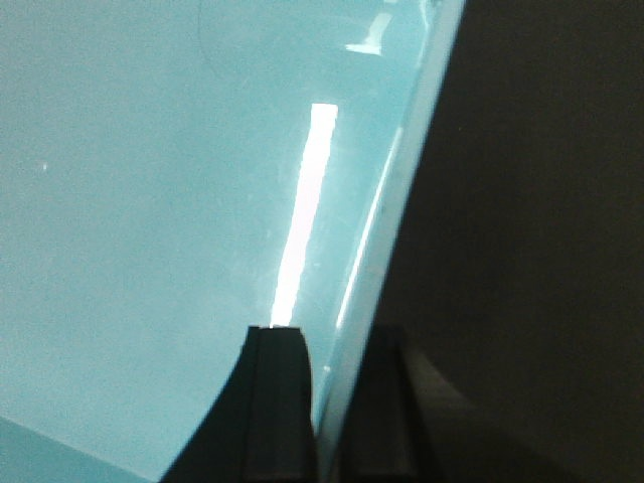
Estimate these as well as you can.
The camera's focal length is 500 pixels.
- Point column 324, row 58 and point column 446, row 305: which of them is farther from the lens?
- Point column 446, row 305
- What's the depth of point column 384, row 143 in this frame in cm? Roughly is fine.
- 21 cm
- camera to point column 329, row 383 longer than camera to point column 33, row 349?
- No
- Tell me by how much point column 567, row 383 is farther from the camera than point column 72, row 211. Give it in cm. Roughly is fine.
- 15 cm
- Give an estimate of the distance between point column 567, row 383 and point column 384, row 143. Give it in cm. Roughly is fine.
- 26 cm
